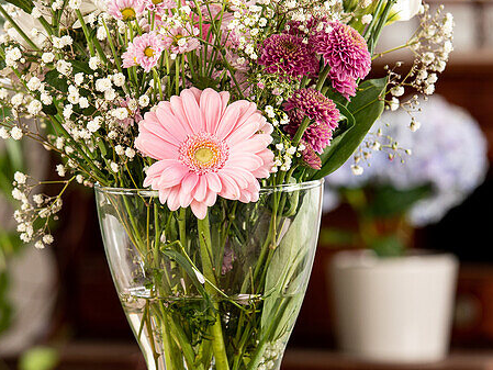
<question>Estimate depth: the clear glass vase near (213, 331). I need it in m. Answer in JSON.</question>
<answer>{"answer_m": 1.36}</answer>
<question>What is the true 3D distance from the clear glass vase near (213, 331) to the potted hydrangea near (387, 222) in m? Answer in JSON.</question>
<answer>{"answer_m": 1.27}</answer>
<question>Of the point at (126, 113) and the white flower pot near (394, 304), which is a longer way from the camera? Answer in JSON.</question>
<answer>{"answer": "white flower pot near (394, 304)"}</answer>
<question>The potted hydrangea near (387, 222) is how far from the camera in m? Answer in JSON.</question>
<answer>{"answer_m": 2.61}</answer>
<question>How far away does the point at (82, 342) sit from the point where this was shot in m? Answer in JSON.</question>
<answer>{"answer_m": 2.80}</answer>
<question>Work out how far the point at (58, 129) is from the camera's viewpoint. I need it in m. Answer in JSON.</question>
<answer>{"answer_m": 1.38}</answer>
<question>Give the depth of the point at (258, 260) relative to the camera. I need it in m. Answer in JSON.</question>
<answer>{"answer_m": 1.36}</answer>
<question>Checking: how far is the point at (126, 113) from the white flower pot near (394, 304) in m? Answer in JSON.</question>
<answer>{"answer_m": 1.23}</answer>
